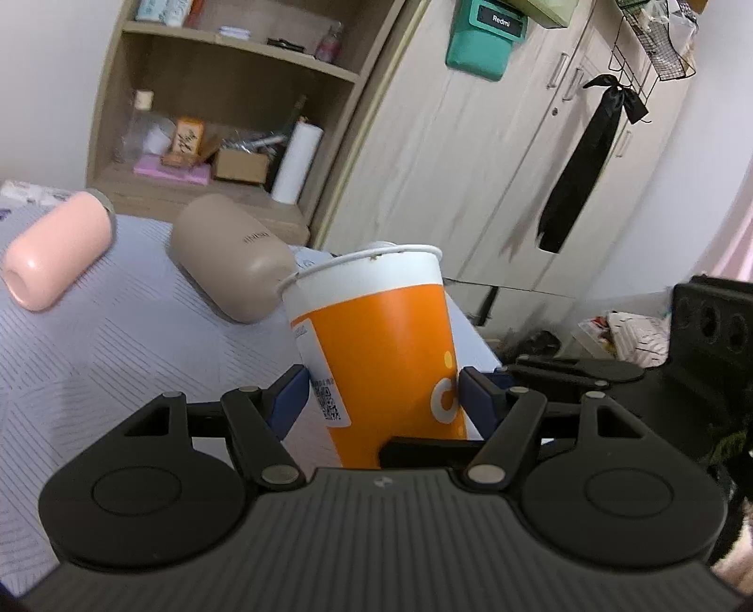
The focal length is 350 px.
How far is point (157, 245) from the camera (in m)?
0.300
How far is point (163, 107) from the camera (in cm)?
65.5
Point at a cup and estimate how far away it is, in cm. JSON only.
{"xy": [381, 349], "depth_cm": 12.4}
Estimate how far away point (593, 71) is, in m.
0.638
